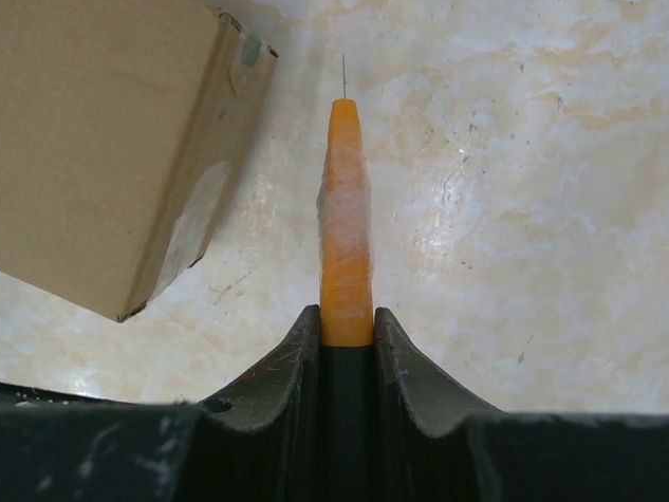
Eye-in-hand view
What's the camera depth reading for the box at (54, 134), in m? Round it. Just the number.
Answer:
0.17
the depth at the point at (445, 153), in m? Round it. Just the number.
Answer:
0.26
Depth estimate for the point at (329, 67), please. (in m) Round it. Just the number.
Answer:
0.25
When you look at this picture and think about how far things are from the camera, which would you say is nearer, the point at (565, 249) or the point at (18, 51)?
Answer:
point at (18, 51)
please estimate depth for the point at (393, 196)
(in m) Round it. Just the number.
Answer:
0.27
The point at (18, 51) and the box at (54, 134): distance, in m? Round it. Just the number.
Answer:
0.03
